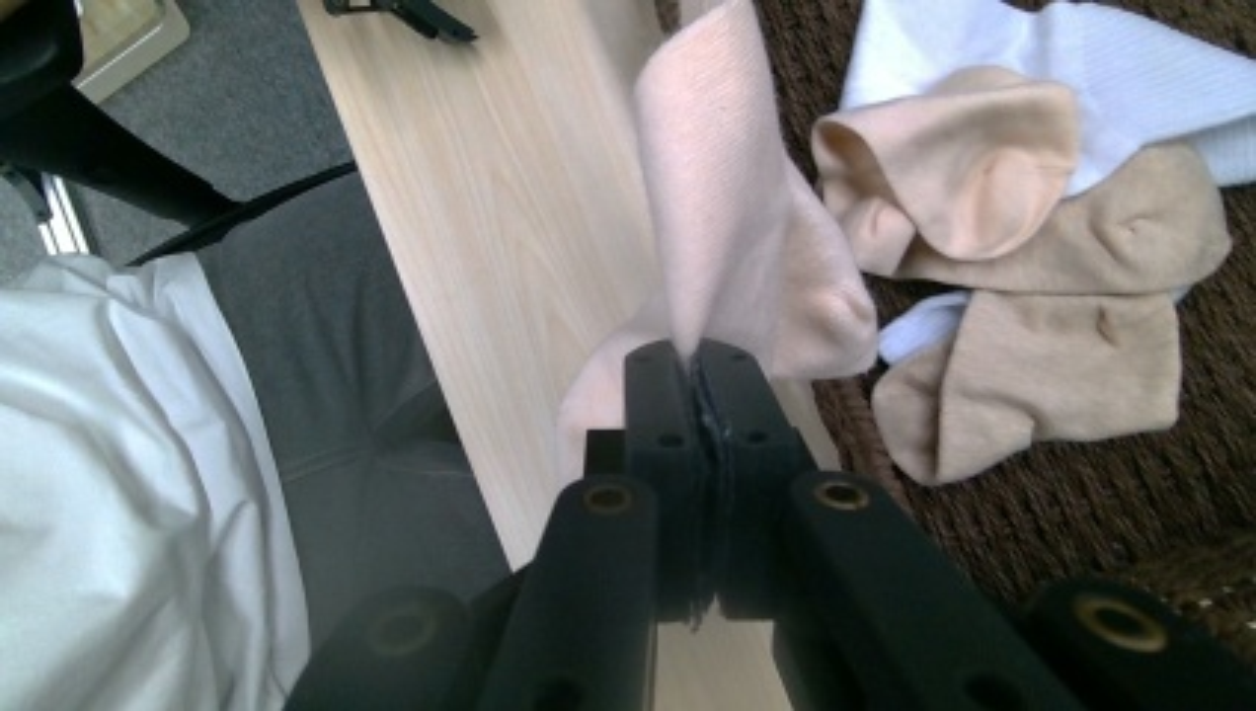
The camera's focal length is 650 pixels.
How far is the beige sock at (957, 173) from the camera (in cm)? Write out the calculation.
Physical span ≈ 7.2 cm
Endpoints: (930, 93), (987, 258)
Apparent span = sqrt((987 - 930)^2 + (258 - 93)^2) = 175 px
Depth = focal length * physical span / apparent span = 650 * 7.2 / 175 = 26.7 cm
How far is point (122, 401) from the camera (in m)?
0.40
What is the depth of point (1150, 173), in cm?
25.6
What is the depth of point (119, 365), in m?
0.40
